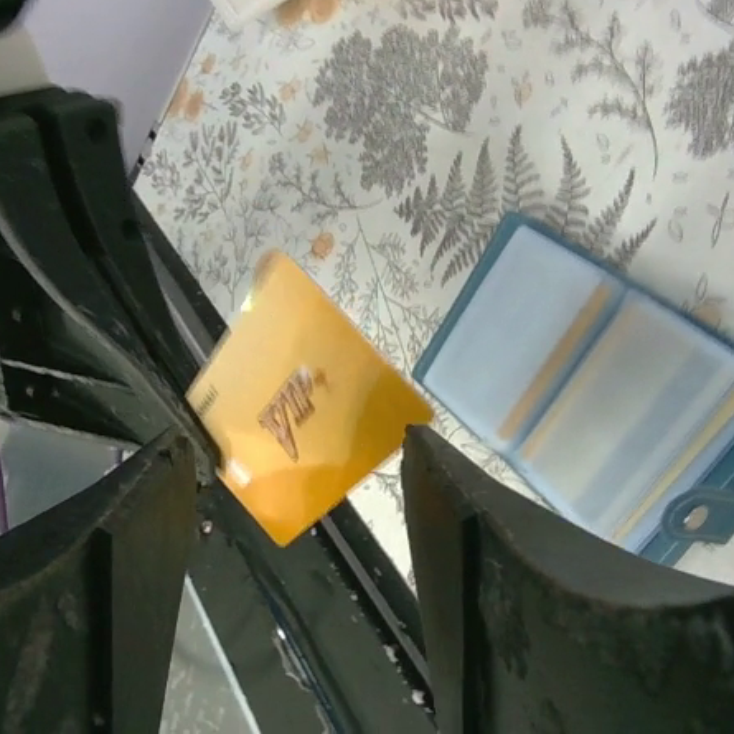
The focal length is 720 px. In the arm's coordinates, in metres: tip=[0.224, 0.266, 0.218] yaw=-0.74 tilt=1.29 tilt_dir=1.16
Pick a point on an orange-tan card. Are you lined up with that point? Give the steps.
Orange-tan card: at (302, 399)
Spot straight below the gripper: (681, 481)
Offset right in the picture ≈ -0.023 m
Offset up in the picture ≈ 0.014 m
Picture right, in the arm's axes = (cos(yaw), sin(yaw)) = (cos(-0.74), sin(-0.74)) = (0.738, -0.674)
Picture up, in the arm's axes = (-sin(yaw), cos(yaw)) = (0.674, 0.738)
Move = offset right × picture right + offset up × picture up = -0.023 × (0.738, -0.674) + 0.014 × (0.674, 0.738) = (-0.008, 0.026) m
Goal = tip + move = (0.224, 0.266) + (-0.008, 0.026) = (0.216, 0.292) m
Distance to move = √((-0.008)² + 0.026²) = 0.027 m
Lined up (within 0.02 m)? 0.027 ≥ 0.02, so no
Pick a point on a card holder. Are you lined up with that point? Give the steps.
Card holder: at (632, 411)
Spot straight below the gripper: (681, 481)
Offset right in the picture ≈ -0.016 m
Offset up in the picture ≈ 0.030 m
Picture right, in the arm's axes = (cos(yaw), sin(yaw)) = (cos(-0.74), sin(-0.74)) = (0.738, -0.674)
Picture up, in the arm's axes = (-sin(yaw), cos(yaw)) = (0.674, 0.738)
Move = offset right × picture right + offset up × picture up = -0.016 × (0.738, -0.674) + 0.030 × (0.674, 0.738) = (0.008, 0.033) m
Goal = tip + move = (0.224, 0.266) + (0.008, 0.033) = (0.232, 0.299) m
Distance to move = √(0.008² + 0.033²) = 0.034 m
Lined up (within 0.02 m)? 0.034 ≥ 0.02, so no
